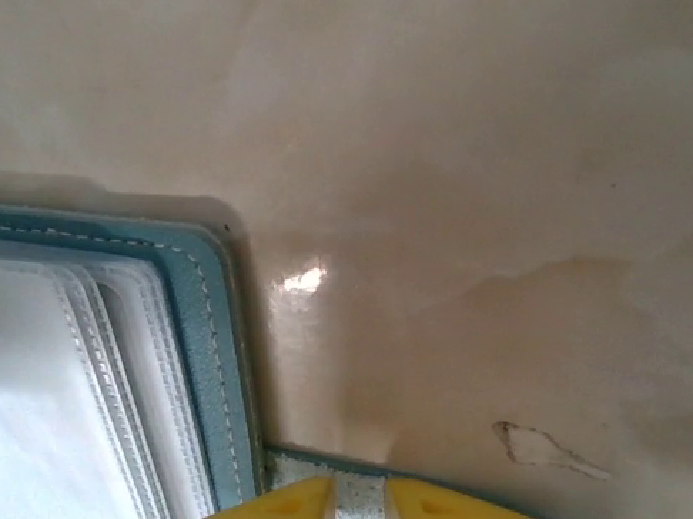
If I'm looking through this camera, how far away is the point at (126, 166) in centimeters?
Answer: 7.9
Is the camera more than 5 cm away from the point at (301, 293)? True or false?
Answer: True
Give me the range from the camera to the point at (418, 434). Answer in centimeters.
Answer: 8.3
